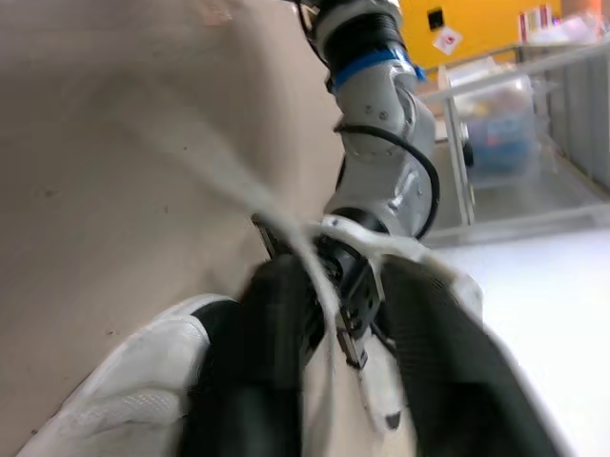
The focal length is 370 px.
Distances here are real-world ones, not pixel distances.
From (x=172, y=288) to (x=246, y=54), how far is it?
0.200 m

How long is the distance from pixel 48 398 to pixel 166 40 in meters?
0.178

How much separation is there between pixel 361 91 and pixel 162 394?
0.659ft

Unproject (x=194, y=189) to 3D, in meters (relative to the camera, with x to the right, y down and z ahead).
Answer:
(-0.061, -0.022, 0.207)

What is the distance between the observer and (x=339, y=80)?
0.821 ft

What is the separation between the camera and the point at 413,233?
0.239m

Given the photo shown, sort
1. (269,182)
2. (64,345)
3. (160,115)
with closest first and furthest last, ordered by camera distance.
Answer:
(64,345), (160,115), (269,182)

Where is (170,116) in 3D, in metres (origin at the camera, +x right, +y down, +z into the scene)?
(-0.071, -0.059, 0.196)

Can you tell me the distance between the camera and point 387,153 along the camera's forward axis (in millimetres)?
236

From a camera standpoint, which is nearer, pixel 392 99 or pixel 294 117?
pixel 392 99

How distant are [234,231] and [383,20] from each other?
17.2cm

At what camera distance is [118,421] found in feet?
0.395

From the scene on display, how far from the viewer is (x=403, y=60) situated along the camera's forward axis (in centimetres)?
24.6

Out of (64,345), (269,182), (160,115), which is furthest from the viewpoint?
(269,182)

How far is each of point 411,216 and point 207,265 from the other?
12.8 centimetres

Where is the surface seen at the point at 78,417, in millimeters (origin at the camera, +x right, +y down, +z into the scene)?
(-73, 61, 119)

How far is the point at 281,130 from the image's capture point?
334mm

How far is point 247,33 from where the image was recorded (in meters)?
0.298

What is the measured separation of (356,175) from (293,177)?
11.1 centimetres

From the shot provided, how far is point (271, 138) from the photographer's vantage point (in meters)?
0.312

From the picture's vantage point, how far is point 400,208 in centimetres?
23.0

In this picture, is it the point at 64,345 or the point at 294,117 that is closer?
the point at 64,345
